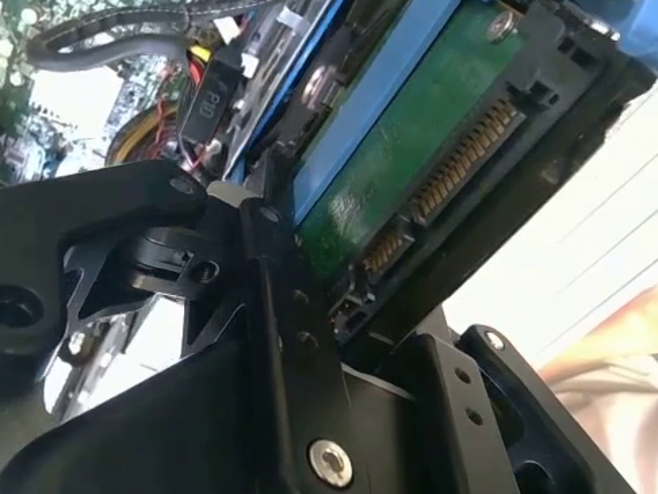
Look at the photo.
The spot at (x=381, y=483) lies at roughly 3 in from the camera.
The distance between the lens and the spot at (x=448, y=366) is 4 in.
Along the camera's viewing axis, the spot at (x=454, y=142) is 4 in out.
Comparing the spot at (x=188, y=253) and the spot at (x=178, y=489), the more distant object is the spot at (x=188, y=253).
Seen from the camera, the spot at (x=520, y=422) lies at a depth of 4 in.
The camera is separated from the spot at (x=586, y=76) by 3 in.
